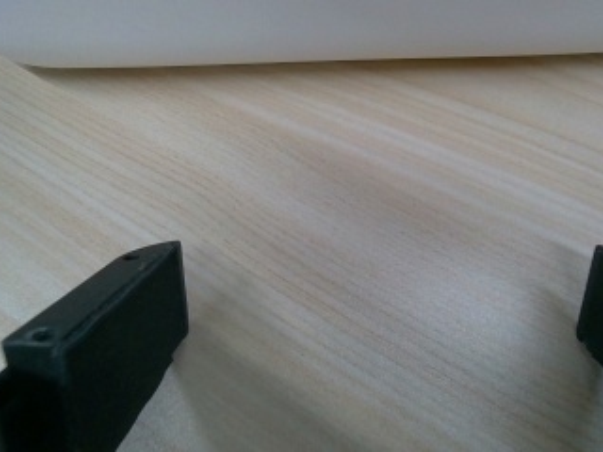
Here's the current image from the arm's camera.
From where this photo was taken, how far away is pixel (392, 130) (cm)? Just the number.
13.1
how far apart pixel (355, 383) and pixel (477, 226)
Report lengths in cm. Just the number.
5.5
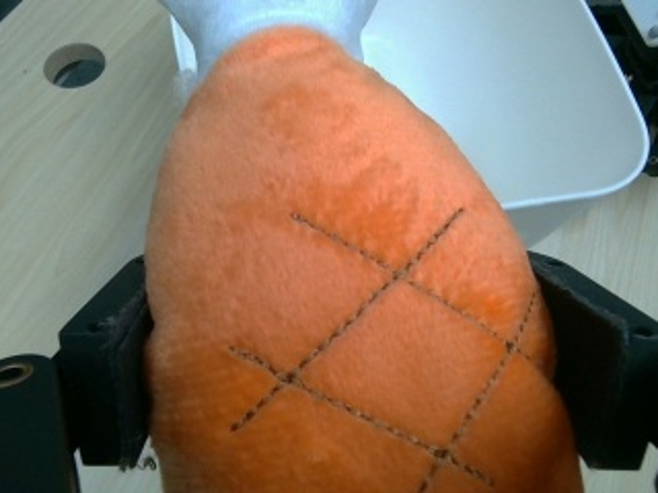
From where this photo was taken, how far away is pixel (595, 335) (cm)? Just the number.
7.4
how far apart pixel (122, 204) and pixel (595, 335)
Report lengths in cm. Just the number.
30.5
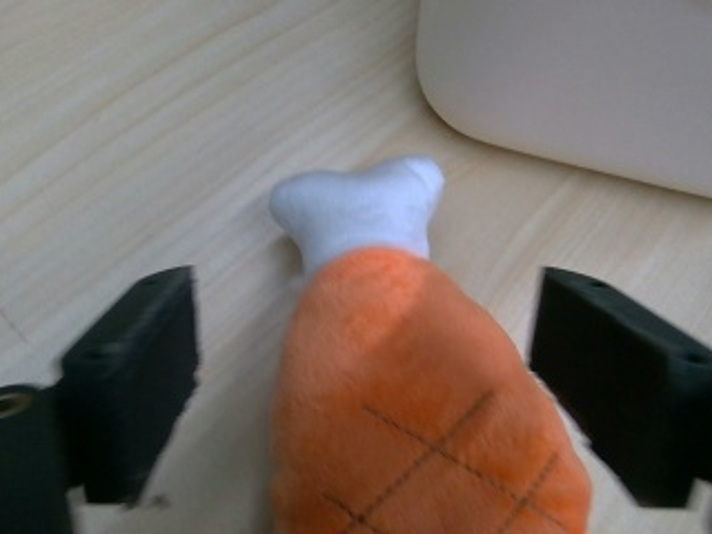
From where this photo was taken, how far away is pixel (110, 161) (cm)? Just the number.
16.6
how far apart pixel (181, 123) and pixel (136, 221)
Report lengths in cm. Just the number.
4.2
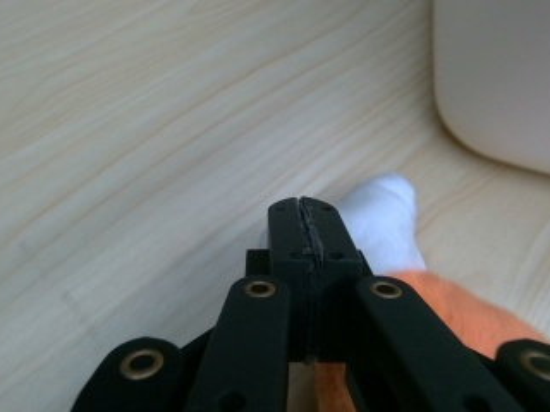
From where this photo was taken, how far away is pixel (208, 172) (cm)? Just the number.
15.2
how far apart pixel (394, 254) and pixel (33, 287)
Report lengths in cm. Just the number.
12.2
